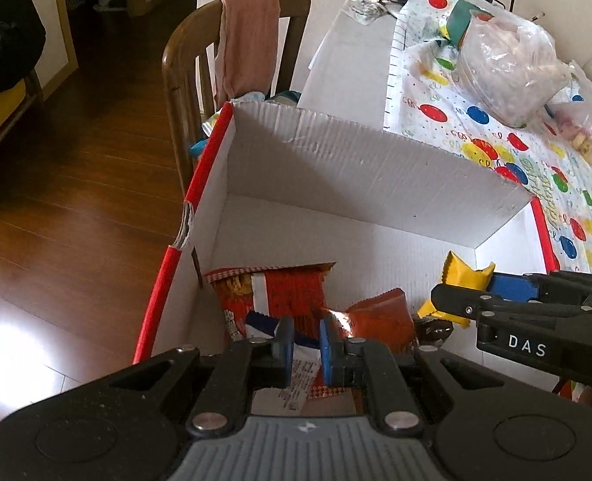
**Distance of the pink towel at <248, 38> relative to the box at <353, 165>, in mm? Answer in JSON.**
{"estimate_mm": 484}

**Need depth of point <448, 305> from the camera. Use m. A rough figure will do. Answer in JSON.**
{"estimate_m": 0.19}

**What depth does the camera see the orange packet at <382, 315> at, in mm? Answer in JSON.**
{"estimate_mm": 211}

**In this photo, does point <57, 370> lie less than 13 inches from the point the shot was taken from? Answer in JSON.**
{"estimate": false}

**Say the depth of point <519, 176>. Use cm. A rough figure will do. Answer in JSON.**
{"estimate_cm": 42}

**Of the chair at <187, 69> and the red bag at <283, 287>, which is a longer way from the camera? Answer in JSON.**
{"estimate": "chair"}

